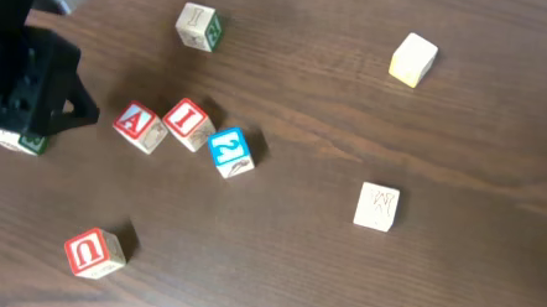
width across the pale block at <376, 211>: 1.2 inches.
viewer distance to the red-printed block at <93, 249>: 12.6 inches.
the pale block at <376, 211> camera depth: 12.7 inches.
